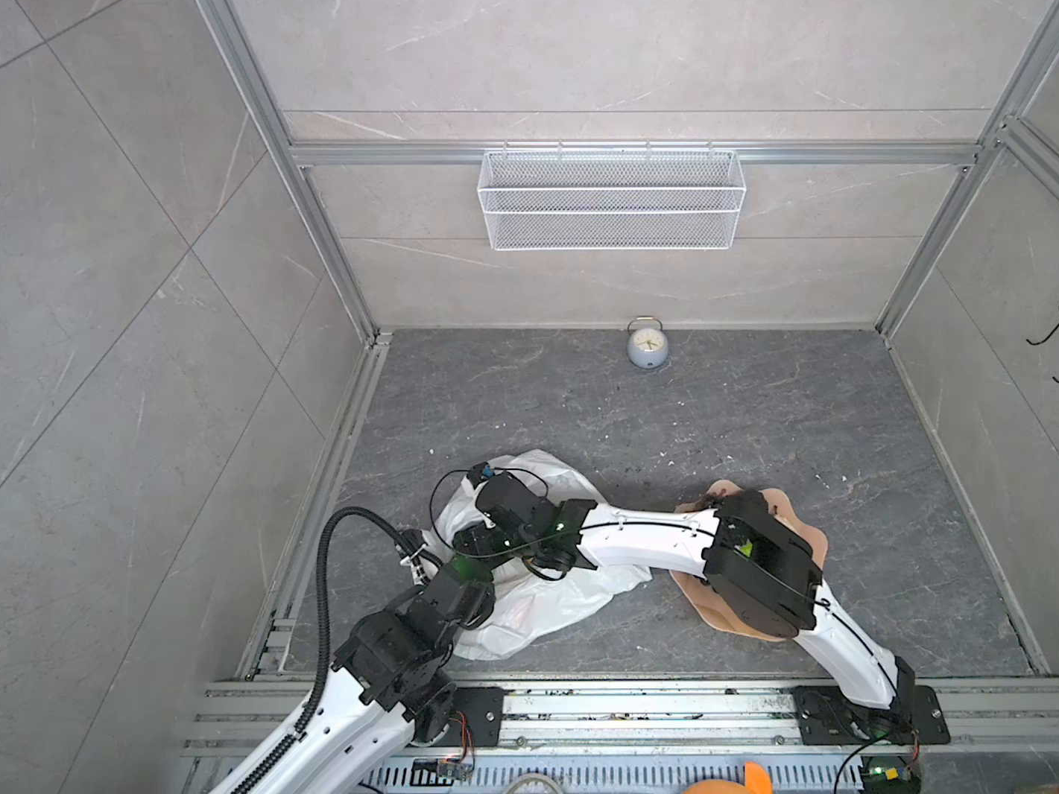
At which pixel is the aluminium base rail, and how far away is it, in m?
(510, 738), 0.741 m
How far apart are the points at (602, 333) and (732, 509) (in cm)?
72.3
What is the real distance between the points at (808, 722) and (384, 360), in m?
1.010
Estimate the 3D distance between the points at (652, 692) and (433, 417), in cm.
63.0
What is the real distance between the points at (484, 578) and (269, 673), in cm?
46.6
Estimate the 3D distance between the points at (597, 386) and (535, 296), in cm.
25.3
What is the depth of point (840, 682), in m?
0.639
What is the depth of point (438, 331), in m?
1.233
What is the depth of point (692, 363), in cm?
116.9
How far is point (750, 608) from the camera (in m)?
0.537
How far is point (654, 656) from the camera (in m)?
0.803
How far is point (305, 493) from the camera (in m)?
1.026
